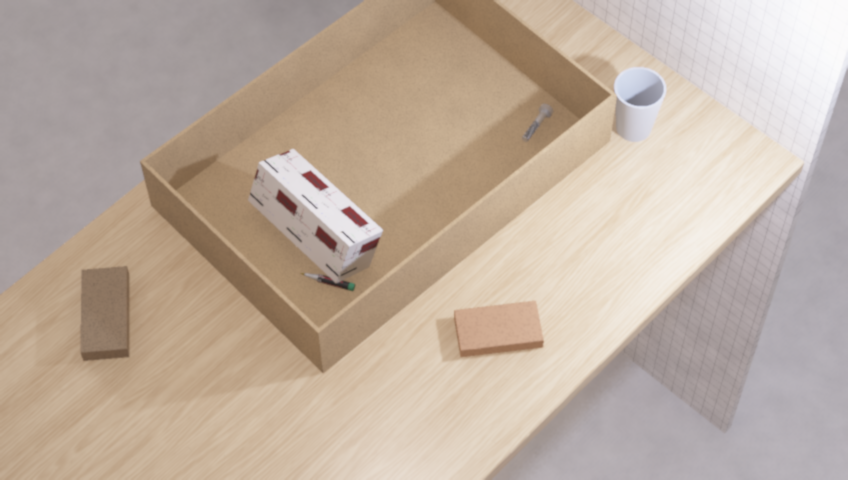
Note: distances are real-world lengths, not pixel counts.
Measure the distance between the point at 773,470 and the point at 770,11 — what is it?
123.4 centimetres

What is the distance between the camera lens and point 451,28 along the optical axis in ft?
9.270

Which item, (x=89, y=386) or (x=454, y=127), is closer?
(x=89, y=386)

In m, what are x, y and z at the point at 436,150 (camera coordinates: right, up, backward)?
(0.020, 0.140, -2.694)

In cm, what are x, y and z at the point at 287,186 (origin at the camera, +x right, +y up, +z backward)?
(-20.1, 7.9, -254.3)

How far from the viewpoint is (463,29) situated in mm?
2824

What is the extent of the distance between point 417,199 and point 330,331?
0.324 metres

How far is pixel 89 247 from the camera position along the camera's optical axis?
260.6 cm

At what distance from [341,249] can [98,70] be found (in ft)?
5.454

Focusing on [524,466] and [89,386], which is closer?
[89,386]

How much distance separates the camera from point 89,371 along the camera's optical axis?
249.3 centimetres

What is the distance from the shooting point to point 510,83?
9.068ft

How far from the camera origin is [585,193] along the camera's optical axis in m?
2.653

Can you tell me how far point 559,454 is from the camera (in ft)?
11.328

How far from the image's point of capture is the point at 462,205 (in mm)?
2639

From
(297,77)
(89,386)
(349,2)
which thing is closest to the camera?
(89,386)

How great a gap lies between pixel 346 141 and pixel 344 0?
144.7 cm
